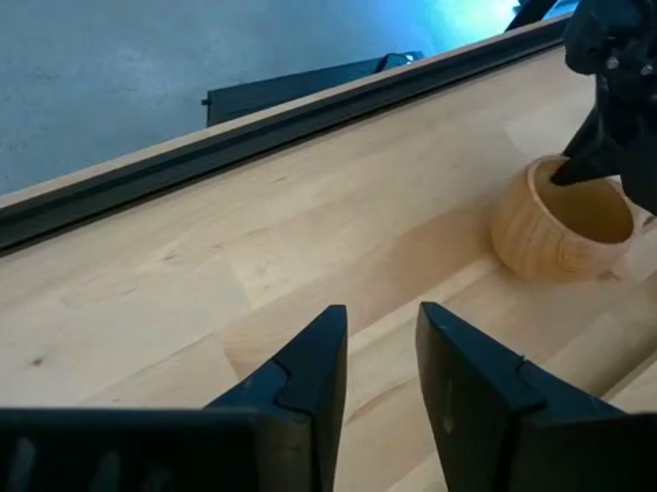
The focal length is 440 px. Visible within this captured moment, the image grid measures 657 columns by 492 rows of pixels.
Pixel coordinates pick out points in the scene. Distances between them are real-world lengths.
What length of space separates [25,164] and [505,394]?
4.296 ft

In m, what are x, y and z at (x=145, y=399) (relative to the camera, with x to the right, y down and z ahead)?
(-0.108, 0.091, 0.263)

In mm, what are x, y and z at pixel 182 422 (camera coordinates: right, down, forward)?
(-11, 14, 35)

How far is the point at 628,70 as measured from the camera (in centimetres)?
25.0

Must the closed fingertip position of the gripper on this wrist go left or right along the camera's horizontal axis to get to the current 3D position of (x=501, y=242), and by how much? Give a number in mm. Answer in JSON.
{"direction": "right", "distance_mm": 117}

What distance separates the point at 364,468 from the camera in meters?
0.28

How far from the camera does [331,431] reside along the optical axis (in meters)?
0.08

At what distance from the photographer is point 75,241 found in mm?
282

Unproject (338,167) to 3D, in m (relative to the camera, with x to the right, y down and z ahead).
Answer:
(0.008, -0.062, 0.351)

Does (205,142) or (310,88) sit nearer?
(205,142)

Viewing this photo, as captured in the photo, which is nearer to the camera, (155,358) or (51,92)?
(155,358)

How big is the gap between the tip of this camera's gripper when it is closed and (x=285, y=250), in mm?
212

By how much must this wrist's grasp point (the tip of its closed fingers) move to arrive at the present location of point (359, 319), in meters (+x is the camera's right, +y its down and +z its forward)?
(0.009, 0.032, 0.205)

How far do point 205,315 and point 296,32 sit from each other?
1415 mm

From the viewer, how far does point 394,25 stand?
64.33 inches

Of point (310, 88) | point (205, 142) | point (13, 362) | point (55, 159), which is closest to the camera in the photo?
point (13, 362)

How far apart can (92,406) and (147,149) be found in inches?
6.56

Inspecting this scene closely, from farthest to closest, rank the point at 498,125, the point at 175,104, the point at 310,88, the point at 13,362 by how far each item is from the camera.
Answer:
1. the point at 175,104
2. the point at 310,88
3. the point at 498,125
4. the point at 13,362

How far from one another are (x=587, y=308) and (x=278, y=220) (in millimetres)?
269

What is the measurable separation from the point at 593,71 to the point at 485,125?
14.6cm

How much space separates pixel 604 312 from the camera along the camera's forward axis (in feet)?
1.22

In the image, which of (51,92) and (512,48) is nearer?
(512,48)

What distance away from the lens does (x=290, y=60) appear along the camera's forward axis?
143.6cm

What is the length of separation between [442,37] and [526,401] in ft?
6.12

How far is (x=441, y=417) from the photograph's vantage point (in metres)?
0.09

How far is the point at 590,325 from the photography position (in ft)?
1.19

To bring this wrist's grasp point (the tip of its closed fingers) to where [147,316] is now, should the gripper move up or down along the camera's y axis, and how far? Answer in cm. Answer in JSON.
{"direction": "down", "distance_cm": 2.4}
